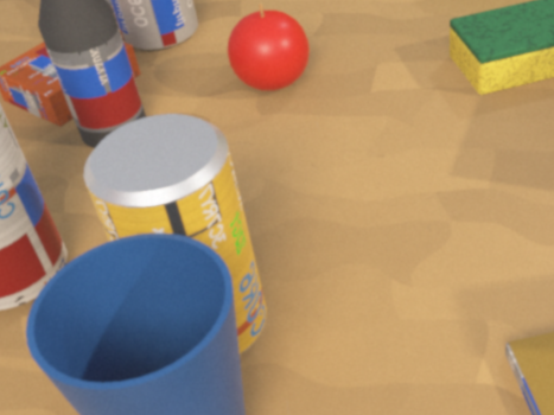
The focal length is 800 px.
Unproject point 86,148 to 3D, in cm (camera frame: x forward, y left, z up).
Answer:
(59.4, 13.8, 4.2)

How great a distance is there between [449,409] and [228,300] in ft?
0.452

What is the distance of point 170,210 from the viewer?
0.349m

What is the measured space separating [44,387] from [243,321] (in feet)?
0.372

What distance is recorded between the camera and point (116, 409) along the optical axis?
0.302 meters

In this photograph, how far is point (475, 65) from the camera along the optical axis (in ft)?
1.862

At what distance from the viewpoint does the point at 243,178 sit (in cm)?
54.2

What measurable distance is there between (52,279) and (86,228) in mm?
190

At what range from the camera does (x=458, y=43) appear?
591 mm

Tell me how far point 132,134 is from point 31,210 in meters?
0.107

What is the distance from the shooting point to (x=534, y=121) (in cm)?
54.3

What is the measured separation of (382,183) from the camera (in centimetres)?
51.7

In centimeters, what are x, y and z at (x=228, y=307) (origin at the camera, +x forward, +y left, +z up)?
(31.2, 1.9, -3.9)

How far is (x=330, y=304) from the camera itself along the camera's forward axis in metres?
0.445
